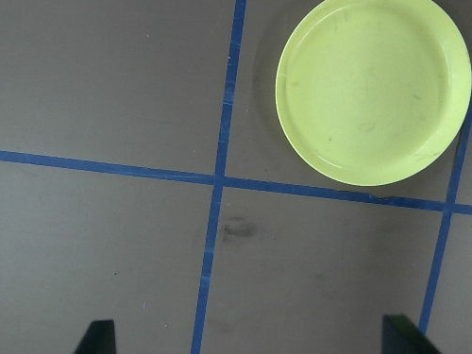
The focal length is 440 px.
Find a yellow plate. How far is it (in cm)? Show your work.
Pixel: (373, 81)
Edges: (276, 85), (470, 85)
Size in the image = 470 - 276 = 194 px
Real size ≈ 18.8 cm
Depth = focal length × real size / size in the image = 440 × 18.8 / 194 = 42.6 cm
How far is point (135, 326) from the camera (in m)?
0.466
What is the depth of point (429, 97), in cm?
42.8
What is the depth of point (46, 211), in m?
0.442
